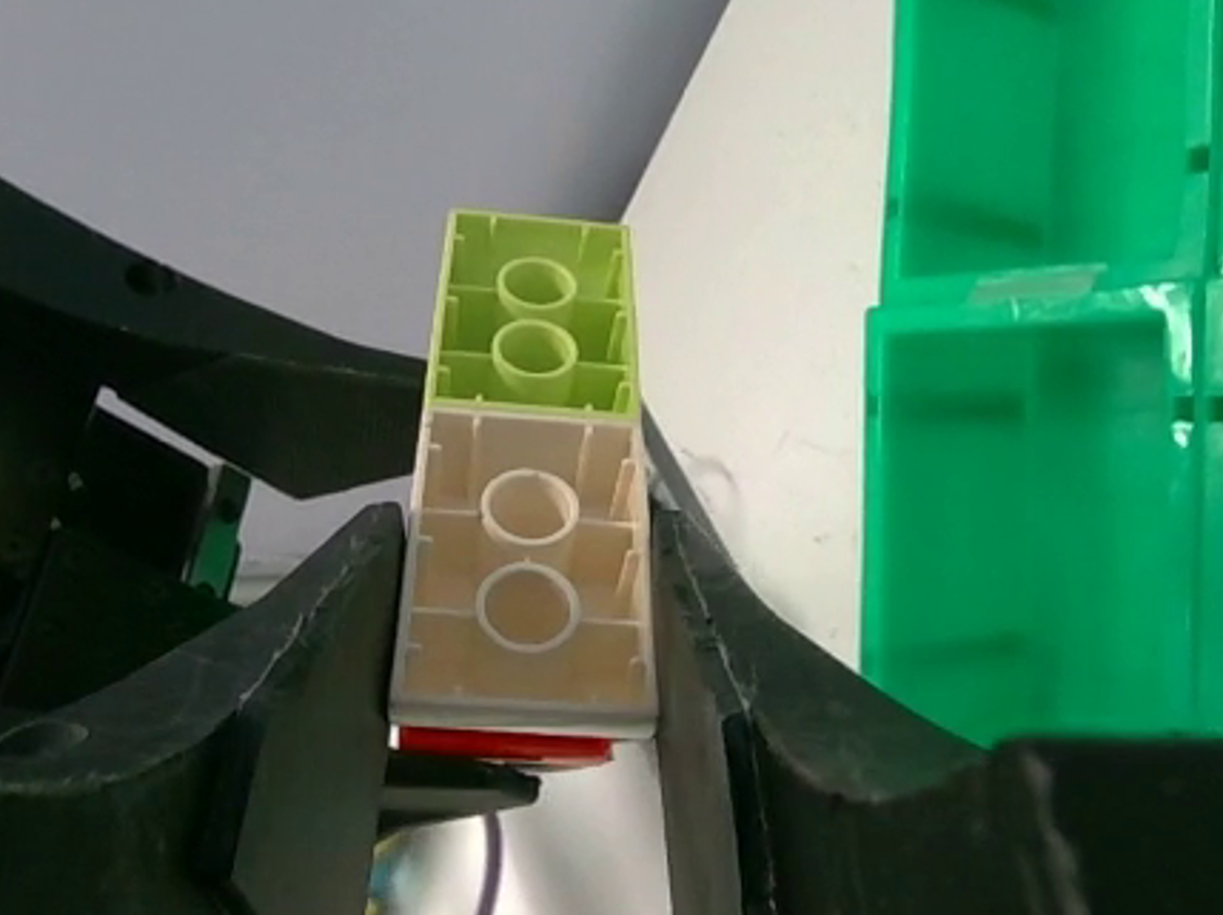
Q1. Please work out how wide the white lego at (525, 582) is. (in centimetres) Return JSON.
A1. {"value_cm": 3.2}

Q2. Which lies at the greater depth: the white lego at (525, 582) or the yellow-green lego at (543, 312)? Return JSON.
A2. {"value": "yellow-green lego"}

